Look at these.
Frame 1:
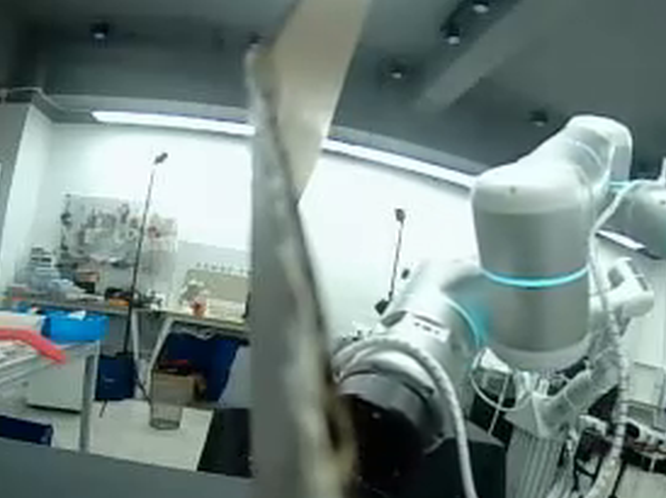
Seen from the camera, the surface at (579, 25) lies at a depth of 10 ft.
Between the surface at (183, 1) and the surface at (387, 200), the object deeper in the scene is the surface at (387, 200).
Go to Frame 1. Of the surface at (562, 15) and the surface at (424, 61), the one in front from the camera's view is the surface at (562, 15).
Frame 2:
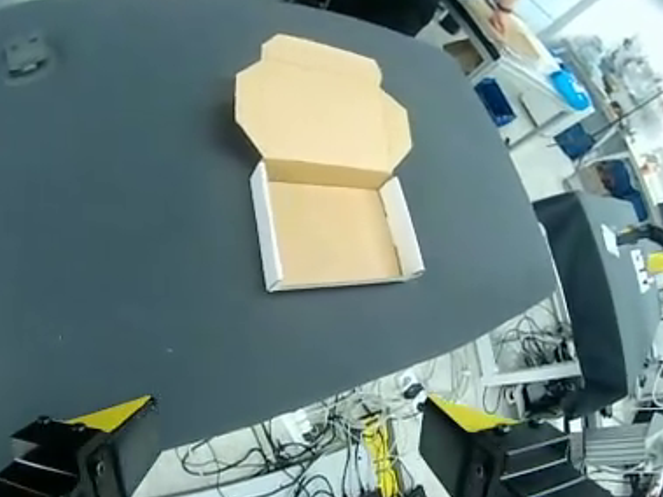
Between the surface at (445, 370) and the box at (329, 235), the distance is 4 ft.
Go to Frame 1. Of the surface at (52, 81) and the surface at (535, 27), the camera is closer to the surface at (535, 27).
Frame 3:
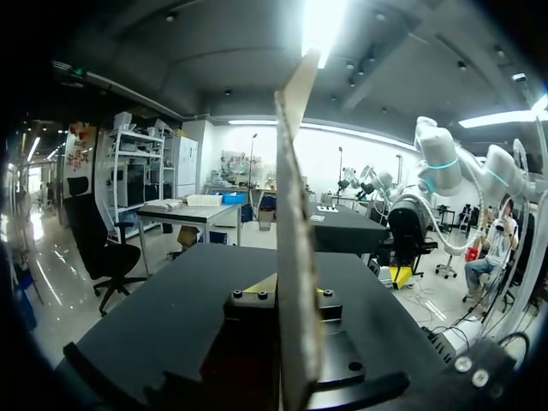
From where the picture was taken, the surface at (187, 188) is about 12 ft away.
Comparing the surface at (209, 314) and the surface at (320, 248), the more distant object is the surface at (320, 248).
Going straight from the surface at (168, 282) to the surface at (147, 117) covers 13 ft.
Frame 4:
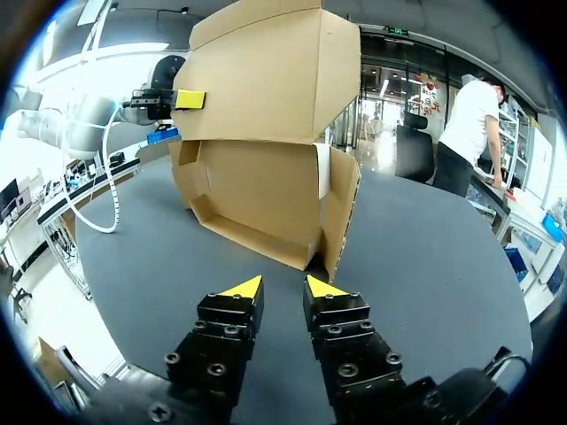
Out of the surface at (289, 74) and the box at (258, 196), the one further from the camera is the box at (258, 196).
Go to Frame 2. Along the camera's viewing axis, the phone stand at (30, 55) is 1 ft out.
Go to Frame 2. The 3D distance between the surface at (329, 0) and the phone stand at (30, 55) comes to 4 ft.
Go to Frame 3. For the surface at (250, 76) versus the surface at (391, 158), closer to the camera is the surface at (250, 76).
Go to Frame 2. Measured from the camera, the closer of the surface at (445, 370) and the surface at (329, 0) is the surface at (329, 0).
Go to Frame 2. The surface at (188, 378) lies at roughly 1 ft from the camera.
